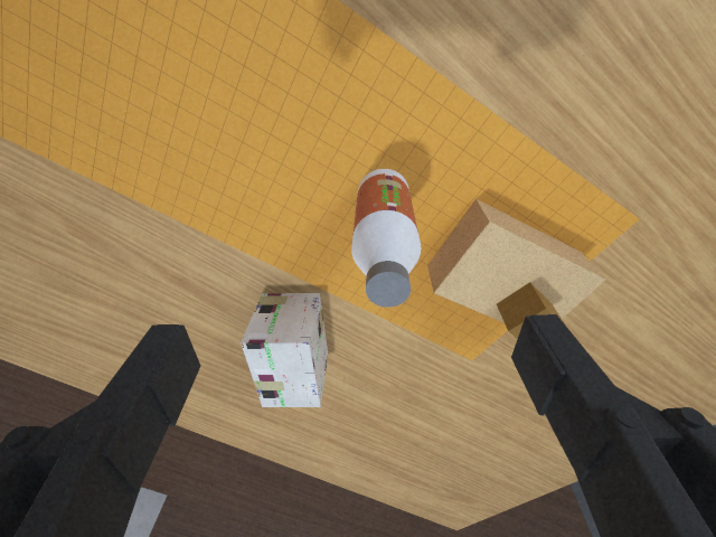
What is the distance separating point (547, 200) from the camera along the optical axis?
36.6cm

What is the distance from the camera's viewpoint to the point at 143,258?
0.429 m

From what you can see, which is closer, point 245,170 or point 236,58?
point 236,58

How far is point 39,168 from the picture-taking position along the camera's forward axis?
368 mm

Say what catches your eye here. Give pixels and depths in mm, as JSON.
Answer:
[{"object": "block", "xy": [523, 307], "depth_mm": 347}, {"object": "box", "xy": [508, 264], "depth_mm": 348}, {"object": "bottle", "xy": [385, 236], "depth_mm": 251}]

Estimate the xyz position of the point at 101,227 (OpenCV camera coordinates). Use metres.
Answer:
(-0.299, -0.047, 0.406)

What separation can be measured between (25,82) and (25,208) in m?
0.146

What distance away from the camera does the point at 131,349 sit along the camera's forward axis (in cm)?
52.5

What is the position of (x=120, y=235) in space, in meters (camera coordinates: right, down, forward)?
(-0.280, -0.039, 0.411)

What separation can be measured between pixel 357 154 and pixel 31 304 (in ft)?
1.624

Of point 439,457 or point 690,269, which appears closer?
point 690,269

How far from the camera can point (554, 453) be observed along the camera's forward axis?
64.1 centimetres

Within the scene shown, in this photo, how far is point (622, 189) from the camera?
1.170 feet

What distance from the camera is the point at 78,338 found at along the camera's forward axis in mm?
515

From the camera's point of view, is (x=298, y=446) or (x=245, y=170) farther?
(x=298, y=446)

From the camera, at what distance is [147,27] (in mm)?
293

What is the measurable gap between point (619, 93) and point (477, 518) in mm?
890

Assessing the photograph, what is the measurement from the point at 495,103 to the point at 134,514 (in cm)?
273.3
